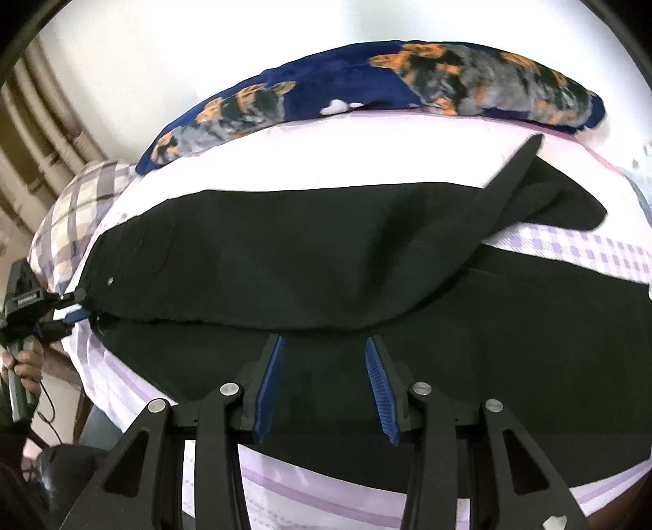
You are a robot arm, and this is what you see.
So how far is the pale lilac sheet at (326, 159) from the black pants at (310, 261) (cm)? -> About 16.6 centimetres.
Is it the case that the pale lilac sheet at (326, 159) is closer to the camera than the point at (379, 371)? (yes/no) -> No.
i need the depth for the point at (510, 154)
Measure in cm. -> About 23.7 centimetres.
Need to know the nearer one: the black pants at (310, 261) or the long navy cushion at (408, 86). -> The black pants.
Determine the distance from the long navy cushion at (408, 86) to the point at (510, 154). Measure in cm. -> About 18.7 centimetres.
